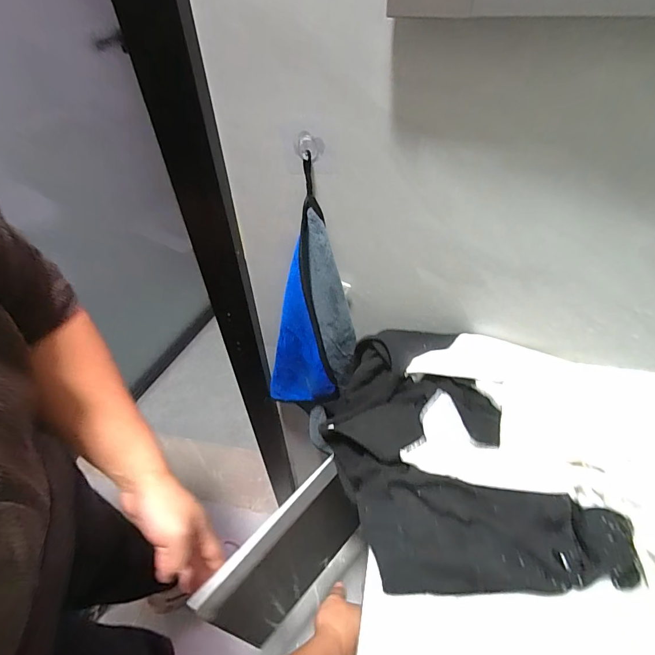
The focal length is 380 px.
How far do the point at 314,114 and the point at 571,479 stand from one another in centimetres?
41.4

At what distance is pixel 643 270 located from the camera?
35.9 cm

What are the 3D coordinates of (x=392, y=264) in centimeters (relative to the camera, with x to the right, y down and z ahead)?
(7.0, -6.8, 41.1)

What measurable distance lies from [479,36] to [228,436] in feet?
4.03

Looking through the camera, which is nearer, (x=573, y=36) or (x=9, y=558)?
(x=9, y=558)

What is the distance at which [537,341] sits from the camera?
0.44 m

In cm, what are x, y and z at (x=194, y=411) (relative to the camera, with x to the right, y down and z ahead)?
(-47.2, 30.0, 134.6)

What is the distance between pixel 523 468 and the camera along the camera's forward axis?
36.4cm

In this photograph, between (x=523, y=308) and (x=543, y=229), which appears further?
(x=523, y=308)

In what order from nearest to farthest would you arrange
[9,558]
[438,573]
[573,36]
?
1. [9,558]
2. [573,36]
3. [438,573]

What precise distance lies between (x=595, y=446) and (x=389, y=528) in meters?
0.25

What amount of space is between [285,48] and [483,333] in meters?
0.34

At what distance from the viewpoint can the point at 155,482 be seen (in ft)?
1.16

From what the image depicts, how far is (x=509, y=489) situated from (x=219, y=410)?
114.3 centimetres

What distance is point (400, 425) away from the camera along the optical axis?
37.2cm

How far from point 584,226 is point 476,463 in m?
0.24

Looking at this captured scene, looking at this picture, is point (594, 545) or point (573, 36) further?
point (594, 545)

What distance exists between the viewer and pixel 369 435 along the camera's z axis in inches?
14.88

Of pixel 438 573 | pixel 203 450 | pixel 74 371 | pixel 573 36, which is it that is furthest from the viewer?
pixel 203 450

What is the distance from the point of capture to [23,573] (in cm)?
21.4

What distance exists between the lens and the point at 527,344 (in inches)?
17.52

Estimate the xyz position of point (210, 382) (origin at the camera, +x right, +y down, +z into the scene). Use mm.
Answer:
(-438, 209, 1425)

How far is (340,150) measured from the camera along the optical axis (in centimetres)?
33.1
